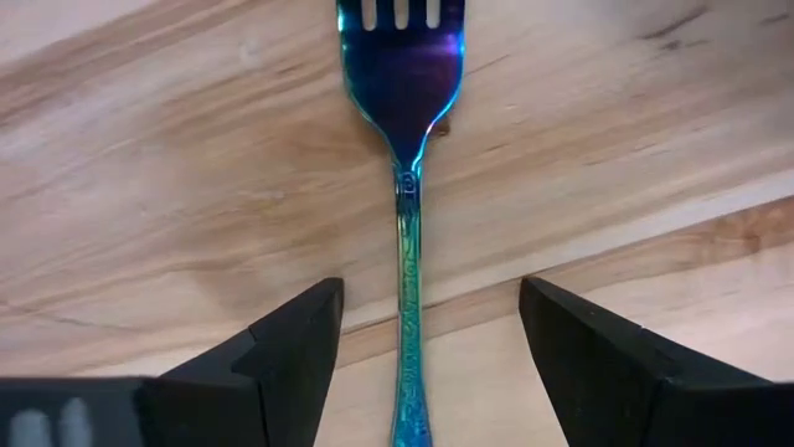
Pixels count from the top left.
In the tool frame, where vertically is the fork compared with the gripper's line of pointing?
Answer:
Just 5.8 cm up.
